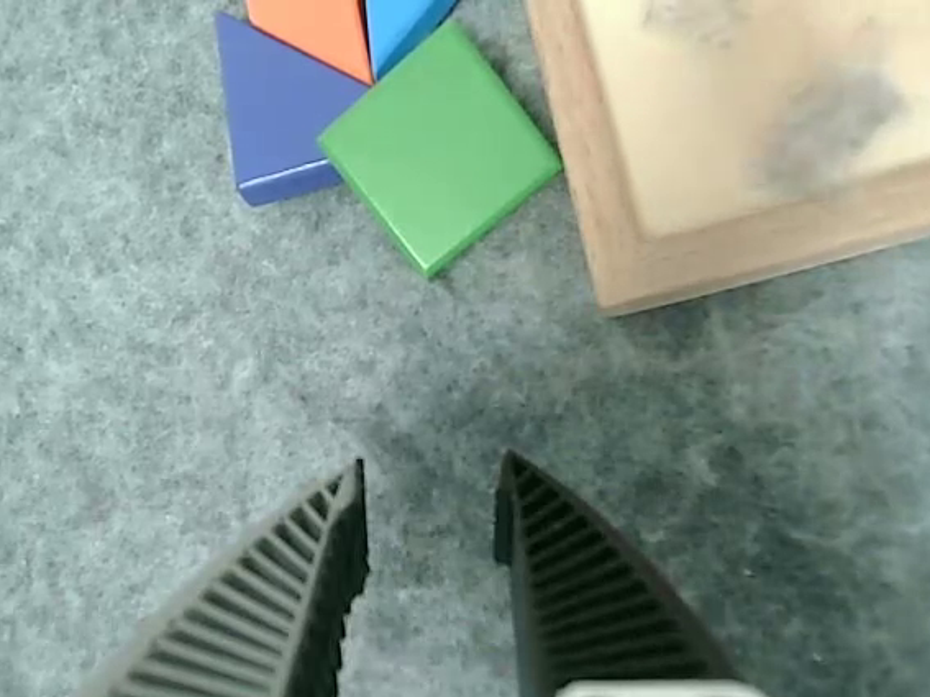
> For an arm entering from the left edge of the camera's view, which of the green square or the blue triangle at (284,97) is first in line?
the blue triangle
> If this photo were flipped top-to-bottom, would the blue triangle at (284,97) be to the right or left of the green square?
left
